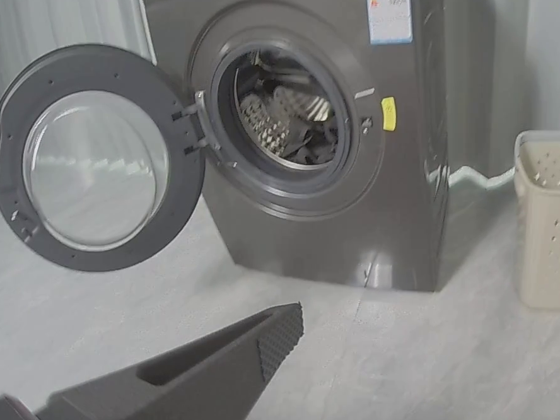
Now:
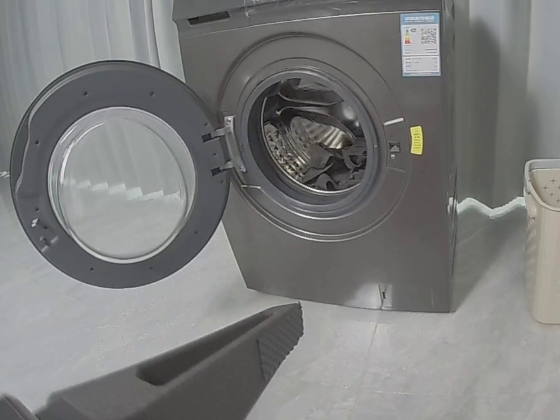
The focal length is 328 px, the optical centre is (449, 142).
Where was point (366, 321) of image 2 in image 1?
[348, 300]
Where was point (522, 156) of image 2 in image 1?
[517, 126]
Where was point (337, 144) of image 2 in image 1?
[322, 114]
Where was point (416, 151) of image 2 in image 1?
[389, 125]
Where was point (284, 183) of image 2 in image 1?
[261, 159]
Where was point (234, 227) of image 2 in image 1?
[215, 205]
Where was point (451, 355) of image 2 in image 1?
[433, 338]
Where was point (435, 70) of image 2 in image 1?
[406, 35]
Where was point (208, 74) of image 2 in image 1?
[175, 49]
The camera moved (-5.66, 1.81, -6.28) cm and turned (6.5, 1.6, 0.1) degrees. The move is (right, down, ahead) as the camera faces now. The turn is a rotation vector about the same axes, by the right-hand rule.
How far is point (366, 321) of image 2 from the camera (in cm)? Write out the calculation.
In image 1: (348, 300)
Lens distortion: too large to triangulate
Depth by eye ≈ 76.0 cm
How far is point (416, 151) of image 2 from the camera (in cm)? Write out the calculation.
In image 1: (389, 125)
Lens distortion: small
Without the rotation = (389, 125) rotated by (-6.5, -1.6, -0.1) degrees = (379, 162)
Parallax in x = 379 − 416 = -37 px
Pixels from centre = 379 − 449 = -70 px
Depth = (focal length × move right − pixels from centre × move ahead) ÷ parallax = (328 × (-5.66) − (-70) × (-6.28)) ÷ (-37) = (-1856.48 − 439.6) ÷ (-37) = -2296.08 ÷ (-37) = 62.1 cm
